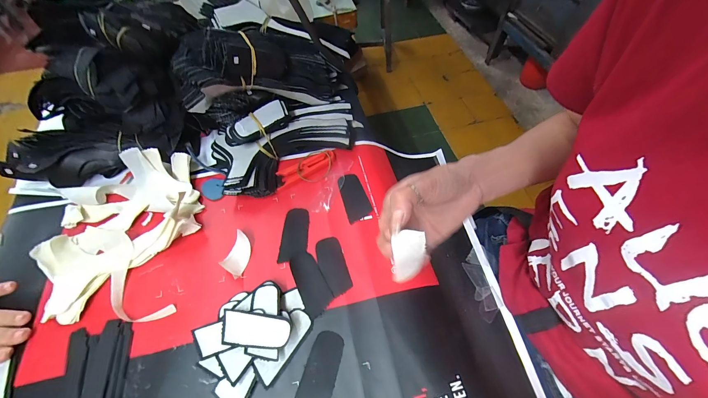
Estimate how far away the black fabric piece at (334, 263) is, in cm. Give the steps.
Edges: (323, 239), (342, 294)
Actual span: about 6.8 cm
Span in the image = sqrt((342 - 323)^2 + (294 - 239)^2) = 58 px
Focal length: about 300 px
Depth = focal length * actual span / span in the image = 300 * 6.8 / 58 = 35.2 cm
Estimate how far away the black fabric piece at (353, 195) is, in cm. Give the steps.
Edges: (345, 175), (361, 219)
Actual span: about 6.4 cm
Span in the image = sqrt((361 - 345)^2 + (219 - 175)^2) = 47 px
Depth = focal length * actual span / span in the image = 300 * 6.4 / 47 = 40.9 cm
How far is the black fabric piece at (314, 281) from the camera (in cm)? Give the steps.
Edges: (295, 255), (323, 311)
Actual span: about 7.2 cm
Span in the image = sqrt((323 - 295)^2 + (311 - 255)^2) = 63 px
Depth = focal length * actual span / span in the image = 300 * 7.2 / 63 = 34.3 cm
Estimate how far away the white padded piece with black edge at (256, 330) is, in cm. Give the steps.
Edges: (222, 325), (290, 333)
Actual span: about 6.7 cm
Span in the image = sqrt((290 - 222)^2 + (333 - 325)^2) = 68 px
Depth = focal length * actual span / span in the image = 300 * 6.7 / 68 = 29.6 cm
